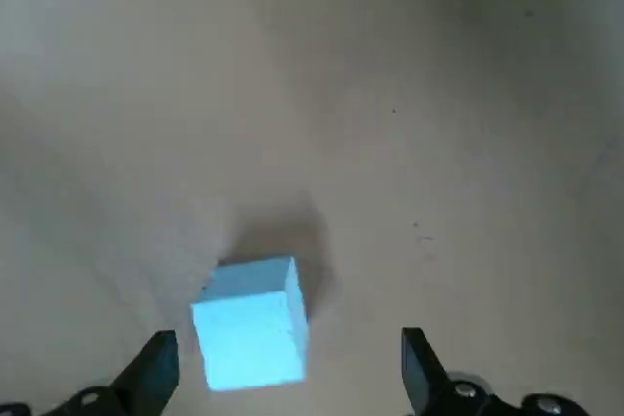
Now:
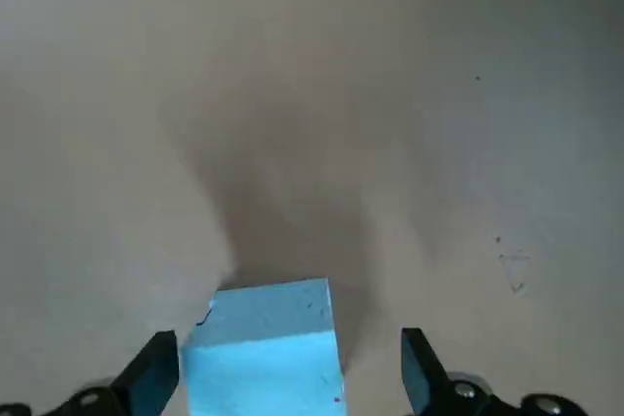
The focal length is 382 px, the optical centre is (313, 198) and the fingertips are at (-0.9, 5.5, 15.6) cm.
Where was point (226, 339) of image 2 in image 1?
[221, 297]
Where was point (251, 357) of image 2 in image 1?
[234, 309]
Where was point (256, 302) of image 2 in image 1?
[242, 272]
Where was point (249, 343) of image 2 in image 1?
[233, 299]
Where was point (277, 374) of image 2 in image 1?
[251, 320]
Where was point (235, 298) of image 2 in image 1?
[228, 269]
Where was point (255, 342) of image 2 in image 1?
[236, 299]
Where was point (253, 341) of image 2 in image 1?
[235, 298]
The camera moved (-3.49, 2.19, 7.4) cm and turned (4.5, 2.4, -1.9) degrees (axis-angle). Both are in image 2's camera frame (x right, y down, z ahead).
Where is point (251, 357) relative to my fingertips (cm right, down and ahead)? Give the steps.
Match in image 1: (234, 309)
Lens distortion: small
Without the rotation = (234, 309) rotated by (-4.5, -2.4, 1.9) degrees = (211, 341)
Parallax in x = 211 - 251 = -40 px
Pixels from centre = 211 - 313 = -102 px
Depth = (focal length * move right - pixels from centre * move ahead) / parallax = (382 * (-3.49) - (-102) * 7.4) / (-40) = (-1333.18 - (-754.8)) / (-40) = -578.38 / (-40) = 14.5 cm
Right of the camera = (x - centre x) * depth / focal length = (251 - 313) * 14.5 / 382 = -2.4 cm
Down from the camera = (y - centre y) * depth / focal length = (357 - 198) * 14.5 / 382 = 6.0 cm
Offset = (right, down, depth) - fingertips = (-2.4, 6.0, 14.5) - (-0.9, 5.5, 15.6) = (-1.5, 0.5, -1.1) cm
Between the fingers? yes
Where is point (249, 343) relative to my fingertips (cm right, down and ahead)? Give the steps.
Match in image 1: (233, 299)
Lens distortion: small
Without the rotation = (233, 299) rotated by (-4.5, -2.4, 1.9) degrees = (210, 330)
Parallax in x = 210 - 249 = -39 px
Pixels from centre = 210 - 313 = -103 px
Depth = (focal length * move right - pixels from centre * move ahead) / parallax = (382 * (-3.49) - (-103) * 7.4) / (-39) = (-1333.18 - (-762.2)) / (-39) = -570.98 / (-39) = 14.6 cm
Right of the camera = (x - centre x) * depth / focal length = (249 - 313) * 14.6 / 382 = -2.4 cm
Down from the camera = (y - centre y) * depth / focal length = (343 - 198) * 14.6 / 382 = 5.5 cm
Offset = (right, down, depth) - fingertips = (-2.4, 5.5, 14.6) - (-0.9, 5.5, 15.6) = (-1.5, 0.0, -1.0) cm
Between the fingers? yes
